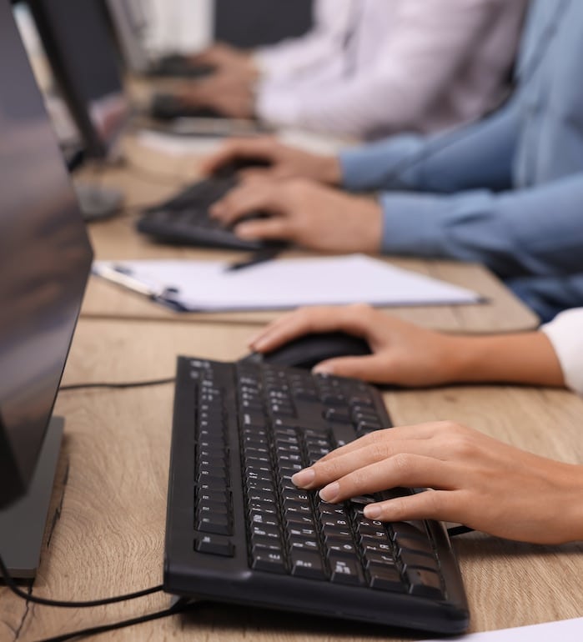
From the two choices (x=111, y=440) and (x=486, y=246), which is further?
(x=486, y=246)

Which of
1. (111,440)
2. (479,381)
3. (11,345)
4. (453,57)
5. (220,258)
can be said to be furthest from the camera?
(453,57)

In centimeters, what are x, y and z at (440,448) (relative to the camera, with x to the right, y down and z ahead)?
(10, 9, 55)

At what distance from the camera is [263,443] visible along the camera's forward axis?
0.60 metres

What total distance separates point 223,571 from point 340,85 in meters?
2.36

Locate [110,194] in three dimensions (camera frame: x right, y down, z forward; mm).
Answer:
(-301, -210, 1313)

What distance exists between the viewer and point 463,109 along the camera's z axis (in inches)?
78.3

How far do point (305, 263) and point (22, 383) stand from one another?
669 mm

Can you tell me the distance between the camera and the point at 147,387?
742 mm

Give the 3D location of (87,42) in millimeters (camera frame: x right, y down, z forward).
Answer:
(-348, -475, 1346)

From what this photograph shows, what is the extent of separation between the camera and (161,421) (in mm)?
683

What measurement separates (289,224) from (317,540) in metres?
0.70

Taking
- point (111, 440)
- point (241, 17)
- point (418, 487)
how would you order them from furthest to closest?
point (241, 17)
point (111, 440)
point (418, 487)

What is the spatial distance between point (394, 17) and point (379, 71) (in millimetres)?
383

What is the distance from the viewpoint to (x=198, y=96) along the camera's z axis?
2211 mm

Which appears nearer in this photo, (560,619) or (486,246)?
(560,619)

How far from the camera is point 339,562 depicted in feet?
1.55

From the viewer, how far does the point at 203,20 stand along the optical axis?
16.7 feet

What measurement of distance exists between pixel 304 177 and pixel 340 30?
77.6 inches

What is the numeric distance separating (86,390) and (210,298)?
238 mm

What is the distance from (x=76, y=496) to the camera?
569 mm

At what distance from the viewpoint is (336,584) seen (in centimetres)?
46

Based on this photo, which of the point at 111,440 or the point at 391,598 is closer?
the point at 391,598
